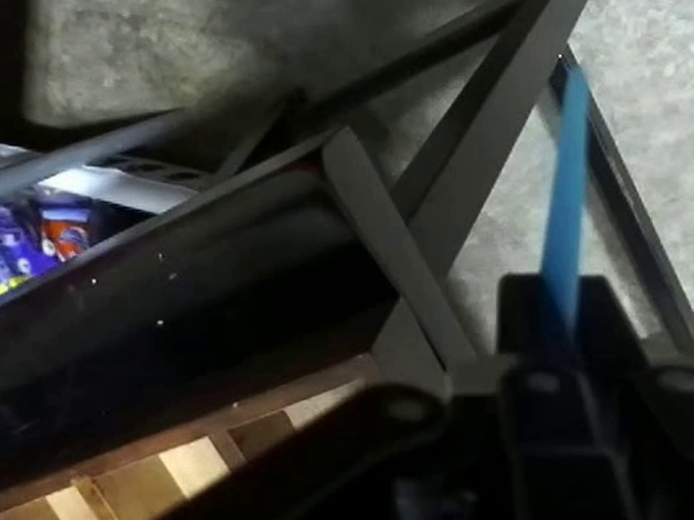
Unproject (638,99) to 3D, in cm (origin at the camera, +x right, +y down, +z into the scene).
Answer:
(30.0, -16.6, 99.4)

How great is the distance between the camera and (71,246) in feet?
3.279

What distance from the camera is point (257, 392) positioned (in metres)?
0.385

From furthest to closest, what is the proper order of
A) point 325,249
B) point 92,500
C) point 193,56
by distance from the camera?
point 193,56
point 92,500
point 325,249

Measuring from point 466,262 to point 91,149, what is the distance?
17.25 inches

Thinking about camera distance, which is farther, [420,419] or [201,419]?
[201,419]

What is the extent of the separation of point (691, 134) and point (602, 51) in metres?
0.126

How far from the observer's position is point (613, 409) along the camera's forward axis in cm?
13.4

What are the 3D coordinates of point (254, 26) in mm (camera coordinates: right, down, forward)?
(-101, -259, 1080)

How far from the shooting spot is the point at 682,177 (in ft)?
3.321

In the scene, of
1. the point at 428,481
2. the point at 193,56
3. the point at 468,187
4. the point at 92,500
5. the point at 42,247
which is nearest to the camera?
the point at 428,481

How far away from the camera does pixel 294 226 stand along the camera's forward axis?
39.1 cm

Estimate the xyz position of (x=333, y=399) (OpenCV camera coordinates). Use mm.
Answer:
(-5, 54, 383)

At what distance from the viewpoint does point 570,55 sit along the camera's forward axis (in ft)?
2.995

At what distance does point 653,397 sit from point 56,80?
1.143 metres

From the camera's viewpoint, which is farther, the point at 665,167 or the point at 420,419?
the point at 665,167

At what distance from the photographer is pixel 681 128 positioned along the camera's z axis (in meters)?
0.993

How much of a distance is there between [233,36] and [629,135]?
1.461 feet

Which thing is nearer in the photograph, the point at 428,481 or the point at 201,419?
the point at 428,481

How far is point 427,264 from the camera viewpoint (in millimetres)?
435

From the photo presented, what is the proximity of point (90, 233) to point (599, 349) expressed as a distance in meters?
0.920

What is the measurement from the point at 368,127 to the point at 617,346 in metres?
0.964

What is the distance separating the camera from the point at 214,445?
40.9 cm
